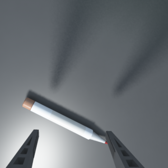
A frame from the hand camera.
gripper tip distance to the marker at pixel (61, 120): 0.03 m
